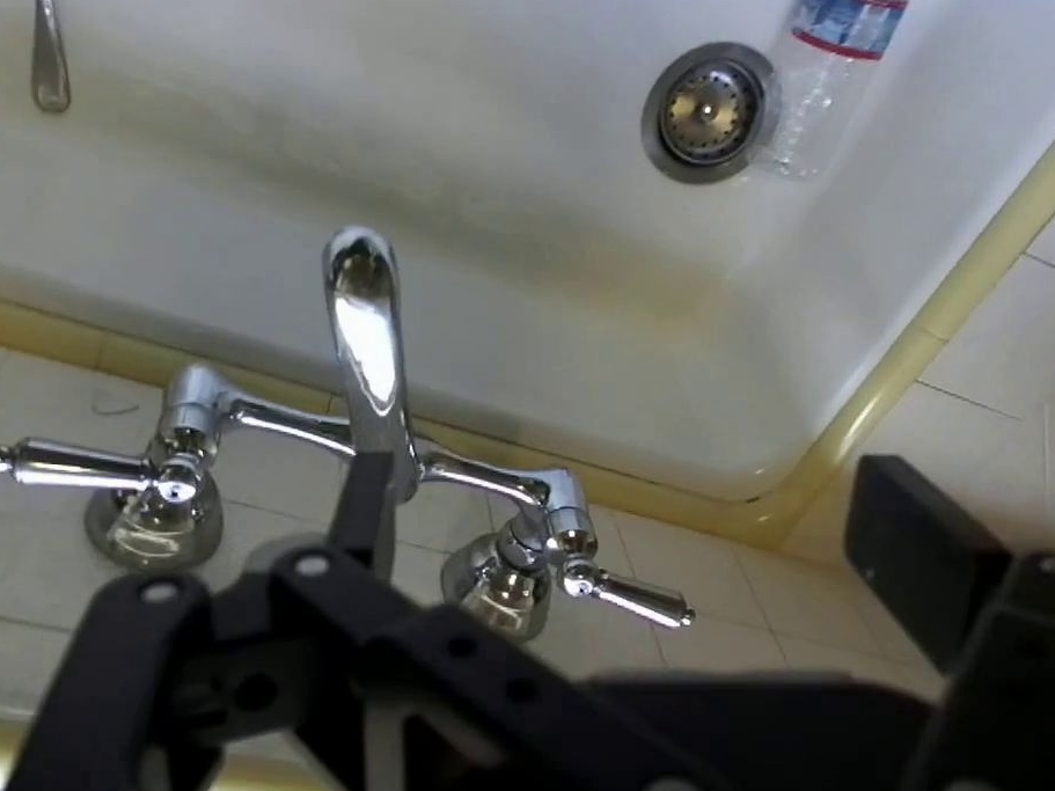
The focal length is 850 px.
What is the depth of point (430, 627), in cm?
9.5
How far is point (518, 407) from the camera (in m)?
0.637
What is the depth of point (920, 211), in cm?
60.6
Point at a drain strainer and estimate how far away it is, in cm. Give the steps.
Pixel: (710, 102)
Endpoints: (708, 45), (708, 182)
Span in pixels = 182 - 45 = 137 px
Actual span ≈ 10.6 cm
Distance from the camera = focal length × actual span / span in pixels = 850 × 10.6 / 137 = 65.8 cm
